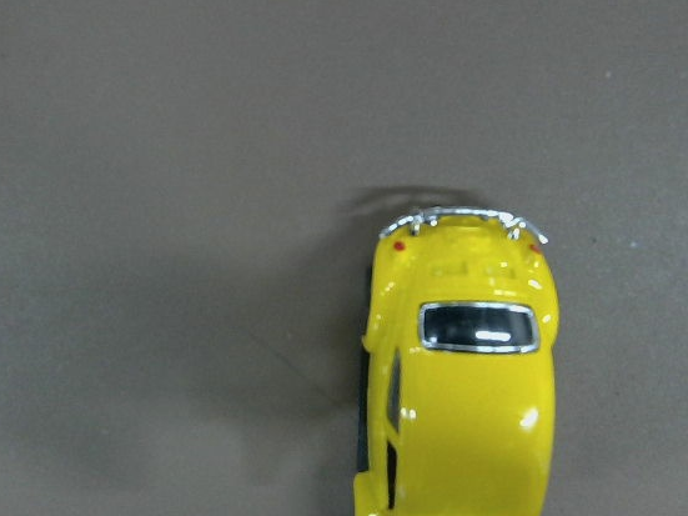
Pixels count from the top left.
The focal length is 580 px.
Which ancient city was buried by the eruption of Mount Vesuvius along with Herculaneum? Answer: Pompeii
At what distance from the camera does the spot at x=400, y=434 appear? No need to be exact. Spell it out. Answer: five inches
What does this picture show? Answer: It shows a yellow toy car on a plain grey-brown surface, viewed from above.
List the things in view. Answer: A yellow toy car, a grey-brown surface
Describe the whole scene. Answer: A shiny yellow toy car with a rounded body sits on a plain grey-brown surface, seen from above. It has a silver bumper, small red lights and a dark window with a silver frame, and part of it is cut off by the bottom edge of the photo. Soft shadows fall on the surface beside it.
